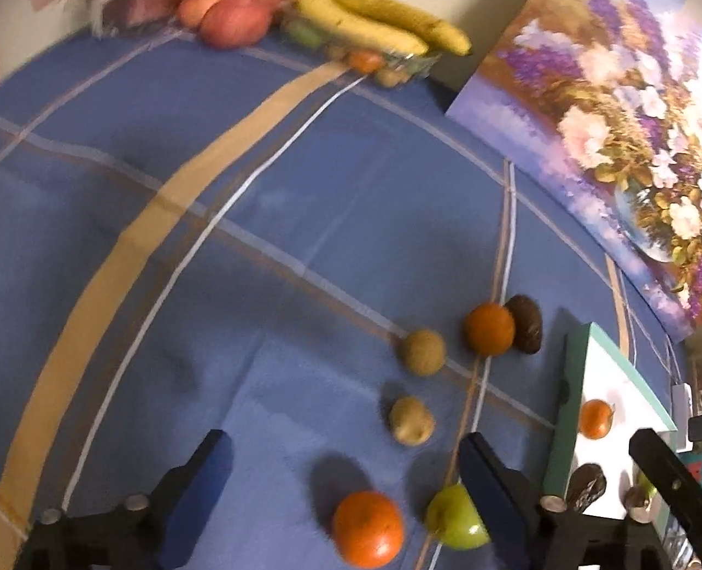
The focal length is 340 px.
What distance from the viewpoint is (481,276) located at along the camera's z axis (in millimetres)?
250

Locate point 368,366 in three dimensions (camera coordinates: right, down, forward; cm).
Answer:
(1.0, 4.6, 18.7)

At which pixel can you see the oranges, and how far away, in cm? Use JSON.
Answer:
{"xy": [368, 528], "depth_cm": 12.1}

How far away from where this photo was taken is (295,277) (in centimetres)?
19.5

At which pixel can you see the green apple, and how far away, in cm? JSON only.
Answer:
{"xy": [452, 520], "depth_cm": 13.5}

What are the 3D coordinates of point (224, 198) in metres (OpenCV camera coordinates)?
(-0.081, -0.059, 0.202)

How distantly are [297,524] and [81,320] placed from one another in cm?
16.2

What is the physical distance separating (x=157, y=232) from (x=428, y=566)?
262 mm

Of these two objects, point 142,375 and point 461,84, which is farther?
point 461,84

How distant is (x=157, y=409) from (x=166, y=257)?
86 mm

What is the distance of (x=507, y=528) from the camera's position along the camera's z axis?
6.0cm

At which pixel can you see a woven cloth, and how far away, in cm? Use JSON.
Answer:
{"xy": [228, 296], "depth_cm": 17.6}

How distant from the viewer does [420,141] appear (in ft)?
0.990

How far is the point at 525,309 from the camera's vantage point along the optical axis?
22.0cm

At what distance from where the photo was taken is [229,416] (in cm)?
15.0

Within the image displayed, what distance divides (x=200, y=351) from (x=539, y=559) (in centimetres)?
16.7

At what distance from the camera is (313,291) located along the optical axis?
7.69 inches

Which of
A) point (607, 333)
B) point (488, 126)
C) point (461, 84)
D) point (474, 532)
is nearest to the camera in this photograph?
point (474, 532)

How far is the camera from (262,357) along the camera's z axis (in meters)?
0.169

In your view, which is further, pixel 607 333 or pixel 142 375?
pixel 607 333
